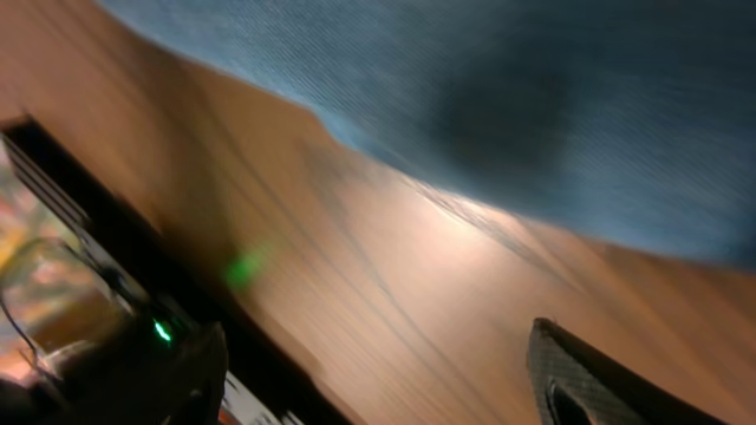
Q1. Which direction along the image's vertical axis must the gripper shift to point at the navy garment located at <562, 108>?
A1. up

Q2. How much more forward travel do the fingers need to be level with the navy garment located at <562, 108> (meters)? Leave out the unit.
A2. 0.028

Q3. How far do I need to slide sideways to line up with the navy garment located at <562, 108> (meters)?
A3. right 0.048

